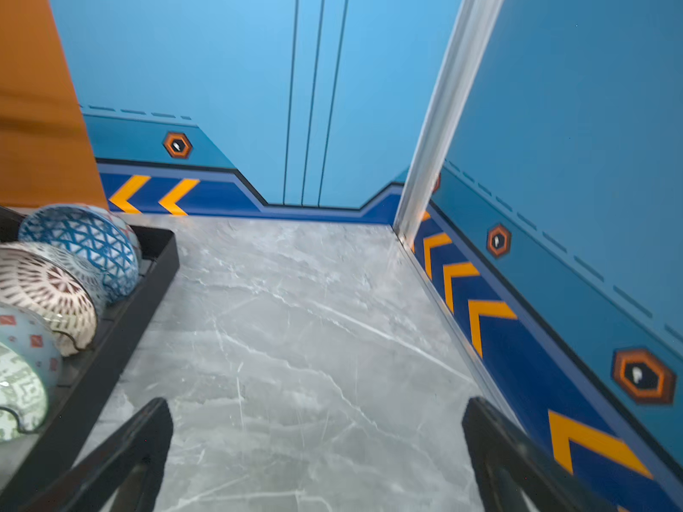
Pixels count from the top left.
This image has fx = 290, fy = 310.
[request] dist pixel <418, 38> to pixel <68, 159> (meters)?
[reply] 0.606 m.
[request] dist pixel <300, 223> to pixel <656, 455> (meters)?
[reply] 0.506 m.
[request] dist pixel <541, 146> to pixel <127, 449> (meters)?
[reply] 0.451 m.
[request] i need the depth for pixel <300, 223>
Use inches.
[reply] 22.2 in.
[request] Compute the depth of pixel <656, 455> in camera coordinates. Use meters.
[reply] 0.266 m.
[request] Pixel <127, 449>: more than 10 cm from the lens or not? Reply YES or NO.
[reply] NO.
